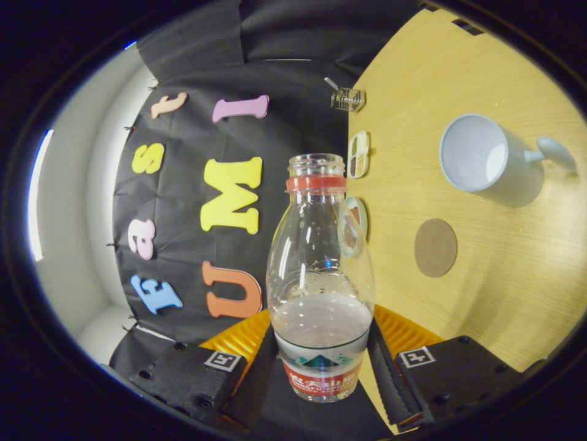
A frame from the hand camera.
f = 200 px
the bottle at (320,275) camera distance: 9 cm.
the small divided dish at (358,154) distance to camera: 57 cm.
camera proximity pixel (484,209) vs pixel (211,263): Pixel (484,209).
